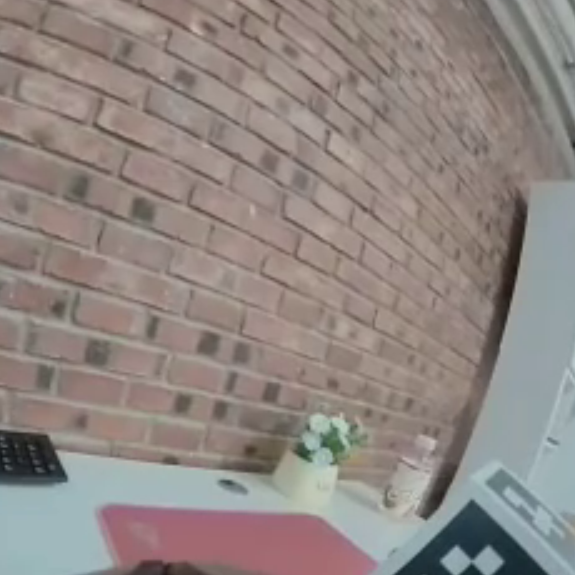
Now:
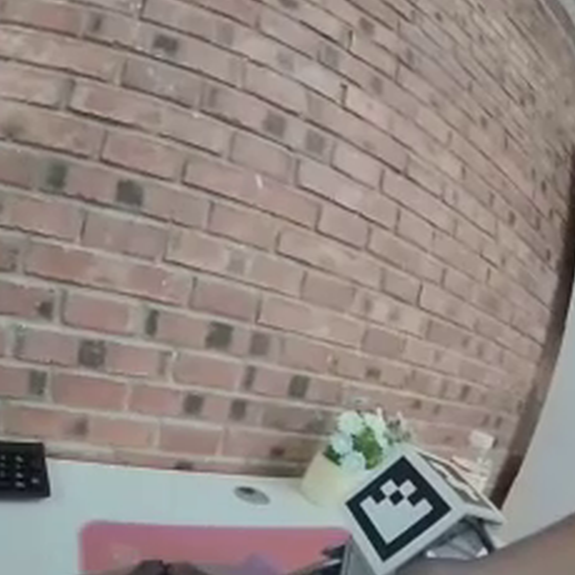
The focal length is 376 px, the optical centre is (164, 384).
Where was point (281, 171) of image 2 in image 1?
[271, 203]
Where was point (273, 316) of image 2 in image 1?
[254, 328]
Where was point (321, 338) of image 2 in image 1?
[292, 351]
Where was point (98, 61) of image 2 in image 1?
[126, 85]
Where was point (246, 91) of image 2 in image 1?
[248, 129]
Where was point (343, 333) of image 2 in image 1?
[310, 347]
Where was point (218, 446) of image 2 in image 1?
[201, 443]
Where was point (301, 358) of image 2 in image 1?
[275, 367]
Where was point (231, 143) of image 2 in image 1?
[232, 174]
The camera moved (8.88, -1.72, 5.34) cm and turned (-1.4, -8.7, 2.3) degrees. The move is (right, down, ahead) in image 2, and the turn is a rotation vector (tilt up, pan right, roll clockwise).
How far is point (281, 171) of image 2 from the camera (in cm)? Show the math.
In image 1: (271, 203)
Lens distortion: too large to triangulate
Depth by eye ≈ 54.6 cm
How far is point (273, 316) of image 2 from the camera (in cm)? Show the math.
In image 1: (254, 328)
Lens distortion: small
Corrected for the turn = (254, 328) rotated by (1.4, 8.7, -2.3) degrees = (315, 311)
Shift in x = 315 - 273 = 42 px
Pixels from centre = 315 - 164 = 151 px
Depth = (focal length * move right - pixels from centre * move ahead) / shift = (376 * 8.88 - 151 * 5.34) / 42 = (3338.88 - 806.34) / 42 = 2532.54 / 42 = 60.3 cm
